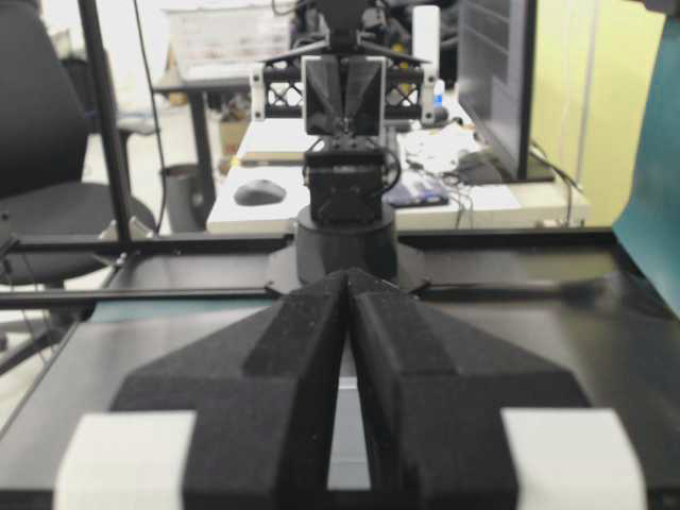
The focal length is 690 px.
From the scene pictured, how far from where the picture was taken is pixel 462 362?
0.09 metres

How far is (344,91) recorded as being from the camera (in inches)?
23.59

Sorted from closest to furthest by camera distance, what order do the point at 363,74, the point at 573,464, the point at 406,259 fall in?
the point at 573,464 → the point at 363,74 → the point at 406,259

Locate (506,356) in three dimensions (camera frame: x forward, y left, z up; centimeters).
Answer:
(9.1, -2.2, -1.2)

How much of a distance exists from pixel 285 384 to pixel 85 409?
0.57 m

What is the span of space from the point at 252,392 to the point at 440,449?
2.3 centimetres

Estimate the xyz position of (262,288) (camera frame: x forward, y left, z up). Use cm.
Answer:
(79.5, 8.4, -2.7)

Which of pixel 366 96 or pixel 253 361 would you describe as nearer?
pixel 253 361

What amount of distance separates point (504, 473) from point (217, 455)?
0.03 metres

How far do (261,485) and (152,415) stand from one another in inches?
0.65

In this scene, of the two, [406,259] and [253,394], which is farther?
[406,259]

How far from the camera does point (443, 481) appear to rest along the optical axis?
0.07 meters

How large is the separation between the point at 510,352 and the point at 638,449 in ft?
1.75

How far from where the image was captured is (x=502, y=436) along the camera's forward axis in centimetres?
7.7

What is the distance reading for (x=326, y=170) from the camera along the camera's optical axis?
27.26 inches

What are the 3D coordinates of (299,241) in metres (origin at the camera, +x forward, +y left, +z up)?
(0.750, 0.040, 0.025)

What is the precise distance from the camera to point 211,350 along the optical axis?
9.6 cm

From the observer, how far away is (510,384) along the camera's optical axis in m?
0.08

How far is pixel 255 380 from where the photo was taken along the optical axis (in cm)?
8.5

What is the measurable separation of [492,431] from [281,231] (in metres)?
0.96

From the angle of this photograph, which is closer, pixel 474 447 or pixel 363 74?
pixel 474 447

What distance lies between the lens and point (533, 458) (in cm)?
7.3

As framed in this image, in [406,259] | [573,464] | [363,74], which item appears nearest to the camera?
[573,464]
